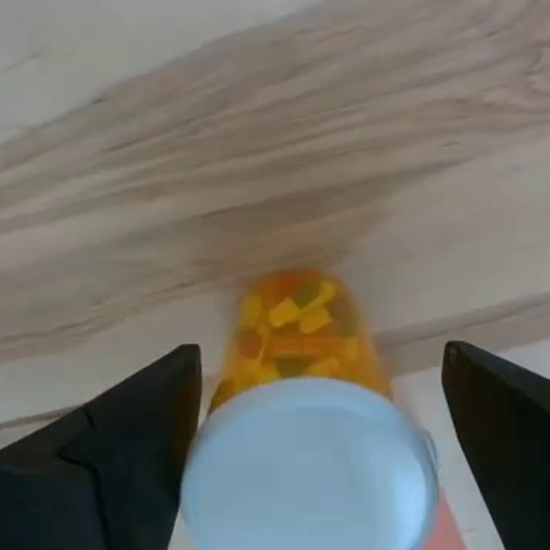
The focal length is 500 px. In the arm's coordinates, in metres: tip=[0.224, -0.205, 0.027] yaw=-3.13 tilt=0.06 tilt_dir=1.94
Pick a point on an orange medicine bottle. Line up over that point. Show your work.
Orange medicine bottle: pixel (303, 420)
Spot straight below the gripper: (322, 366)
Error right in the image ~ -0.006 m
Error up in the image ~ 0.012 m (measured parallel to the ground, though from here the point appears below the landing spot)
Image right, in the arm's axes = (cos(yaw), sin(yaw)) = (cos(-3.13), sin(-3.13)) = (-1.000, -0.012)
Image up, in the arm's axes = (-sin(yaw), cos(yaw)) = (0.012, -1.000)
Move = error right * image right + error up * image up = -0.006 * (-1.000, -0.012) + 0.012 * (0.012, -1.000) = (0.006, -0.012) m
New position = tip + move = (0.224, -0.205) + (0.006, -0.012) = (0.230, -0.217) m
Distance to move = sqrt(0.006**2 + (-0.012)**2) = 0.013 m
Lined up before moving (within 0.02 m)? 0.013 < 0.02, so yes
